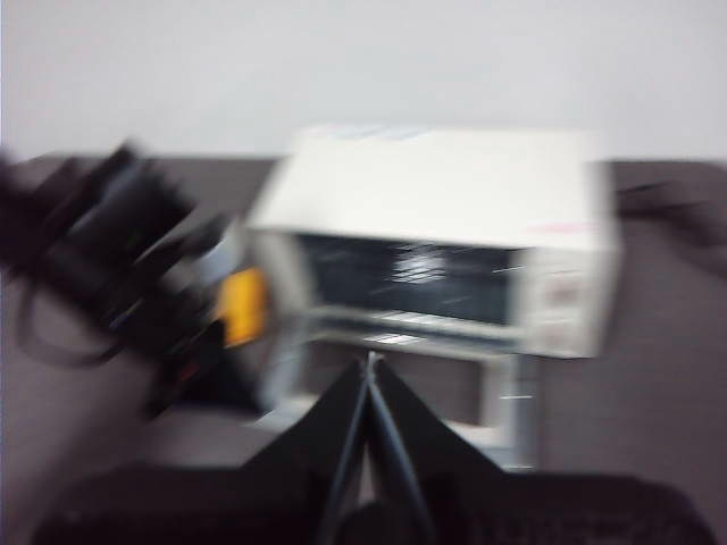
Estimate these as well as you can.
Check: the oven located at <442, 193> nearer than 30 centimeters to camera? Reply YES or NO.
NO
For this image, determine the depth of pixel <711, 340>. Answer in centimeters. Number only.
61.8
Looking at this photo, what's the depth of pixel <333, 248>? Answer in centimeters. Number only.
55.2
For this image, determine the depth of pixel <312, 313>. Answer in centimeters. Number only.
65.8
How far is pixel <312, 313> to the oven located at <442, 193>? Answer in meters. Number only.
0.234
